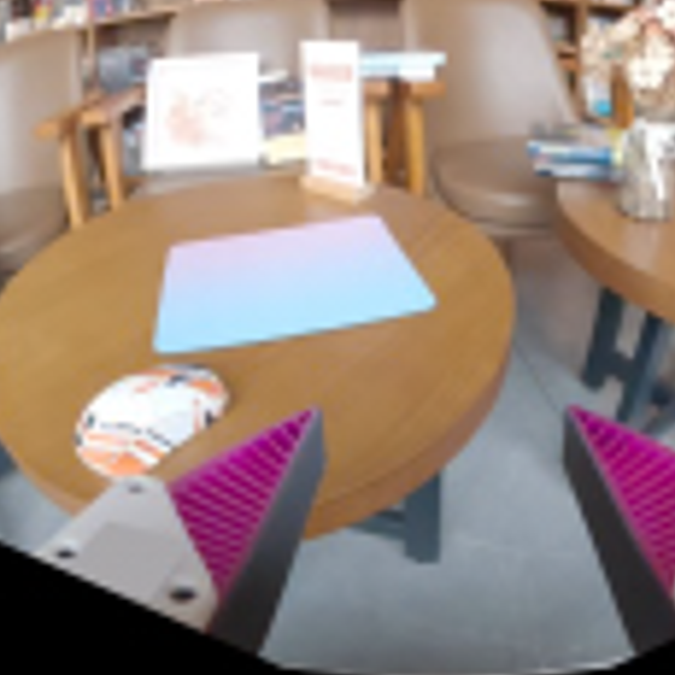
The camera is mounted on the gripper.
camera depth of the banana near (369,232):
banana not found
